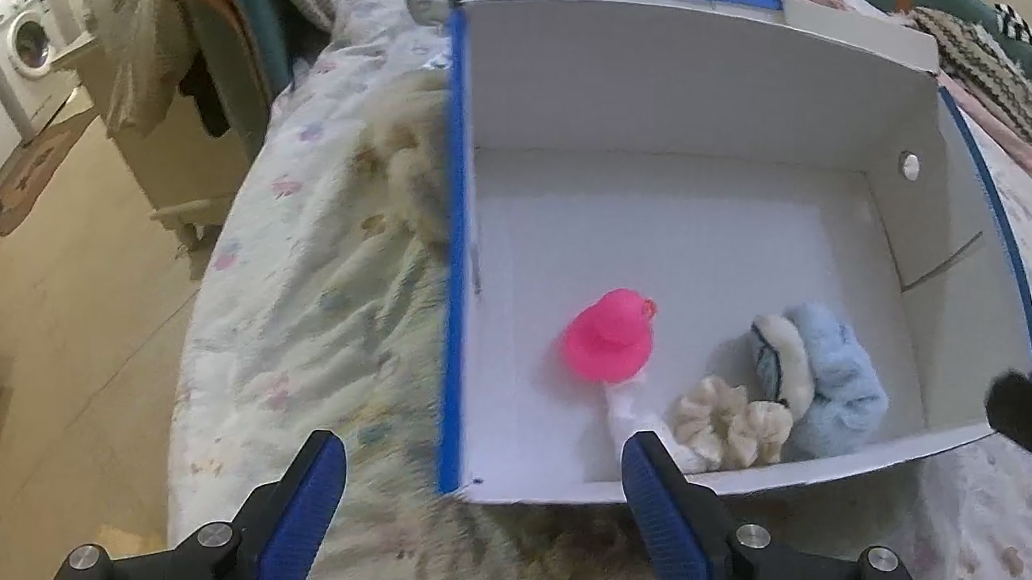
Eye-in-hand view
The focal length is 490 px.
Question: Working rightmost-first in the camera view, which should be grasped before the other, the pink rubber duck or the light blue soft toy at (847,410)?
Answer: the light blue soft toy

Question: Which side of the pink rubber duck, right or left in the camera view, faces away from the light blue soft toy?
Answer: left

